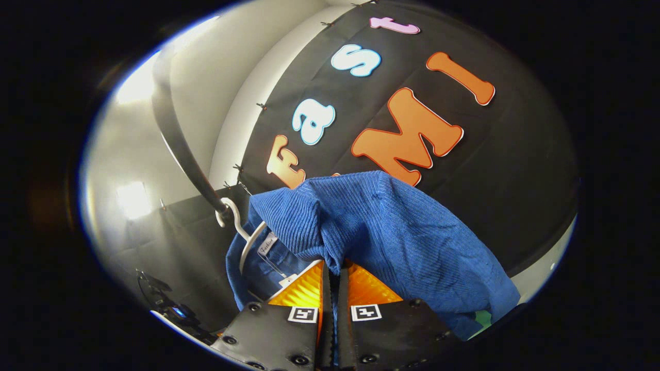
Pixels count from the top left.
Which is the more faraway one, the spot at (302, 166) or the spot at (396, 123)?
The spot at (302, 166)
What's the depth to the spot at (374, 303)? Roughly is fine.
7 centimeters
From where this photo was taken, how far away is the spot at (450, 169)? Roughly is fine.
51 centimeters
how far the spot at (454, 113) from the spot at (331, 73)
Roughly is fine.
58 centimeters
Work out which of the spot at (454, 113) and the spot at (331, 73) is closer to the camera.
The spot at (454, 113)
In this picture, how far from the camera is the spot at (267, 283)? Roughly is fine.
16 centimeters
